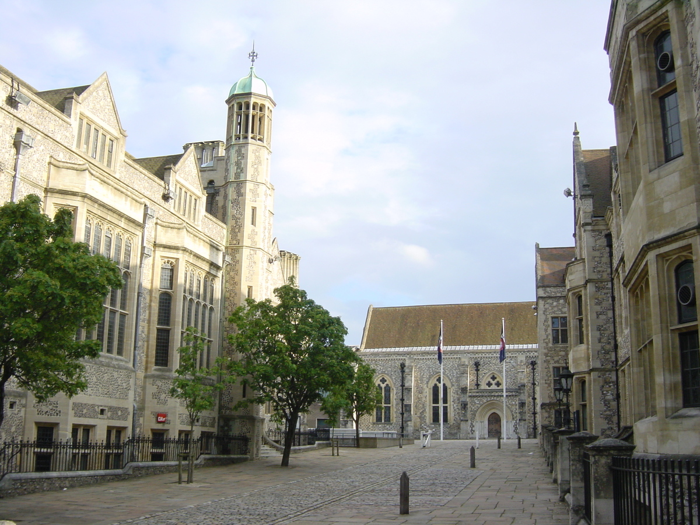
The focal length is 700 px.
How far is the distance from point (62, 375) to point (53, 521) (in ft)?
16.4

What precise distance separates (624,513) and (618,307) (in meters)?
15.7

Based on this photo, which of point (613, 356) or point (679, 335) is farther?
point (613, 356)

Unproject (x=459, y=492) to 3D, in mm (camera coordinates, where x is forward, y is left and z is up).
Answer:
(18062, -2811, -5914)

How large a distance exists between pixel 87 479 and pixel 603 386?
17544mm

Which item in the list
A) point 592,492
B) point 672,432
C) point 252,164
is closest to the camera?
point 592,492

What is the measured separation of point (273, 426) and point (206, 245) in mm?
12927

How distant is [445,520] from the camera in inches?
517

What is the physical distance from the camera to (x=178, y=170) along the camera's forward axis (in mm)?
29156

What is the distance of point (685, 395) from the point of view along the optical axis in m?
11.7

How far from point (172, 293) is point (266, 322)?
3701 millimetres

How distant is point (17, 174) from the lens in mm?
18641

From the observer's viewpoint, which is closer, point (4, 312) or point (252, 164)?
point (4, 312)

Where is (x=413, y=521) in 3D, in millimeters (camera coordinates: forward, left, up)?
(13312, -1199, -4900)

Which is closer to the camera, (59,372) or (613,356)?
(59,372)

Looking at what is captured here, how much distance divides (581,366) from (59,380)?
20.2 meters

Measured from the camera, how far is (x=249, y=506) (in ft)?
51.6

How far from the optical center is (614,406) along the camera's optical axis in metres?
25.3

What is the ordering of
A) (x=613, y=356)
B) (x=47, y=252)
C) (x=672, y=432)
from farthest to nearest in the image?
(x=613, y=356) → (x=47, y=252) → (x=672, y=432)

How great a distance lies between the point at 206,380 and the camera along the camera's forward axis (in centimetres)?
2886

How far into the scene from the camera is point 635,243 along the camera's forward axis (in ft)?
46.6

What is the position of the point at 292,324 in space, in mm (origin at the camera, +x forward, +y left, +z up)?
(27266, 2229, -2410)

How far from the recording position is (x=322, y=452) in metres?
36.7
